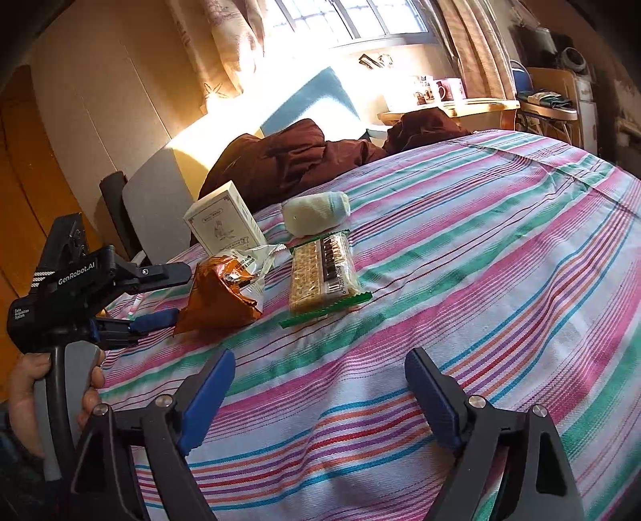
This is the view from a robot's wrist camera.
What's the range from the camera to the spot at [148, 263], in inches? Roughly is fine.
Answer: 38 inches
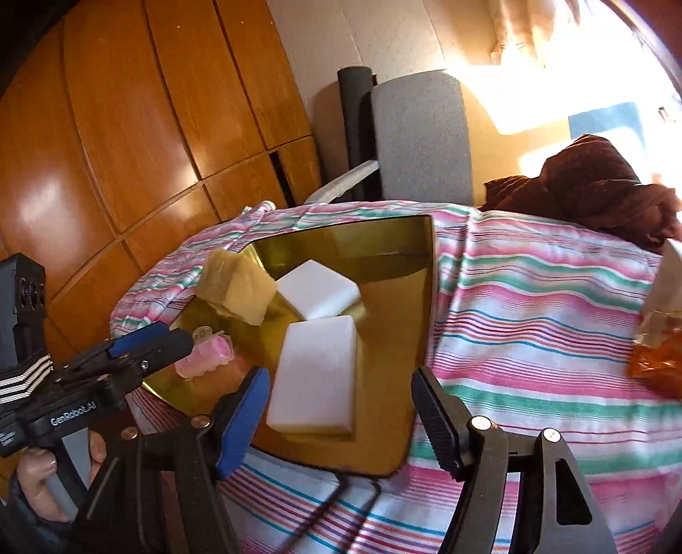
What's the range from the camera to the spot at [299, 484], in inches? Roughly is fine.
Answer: 6 inches
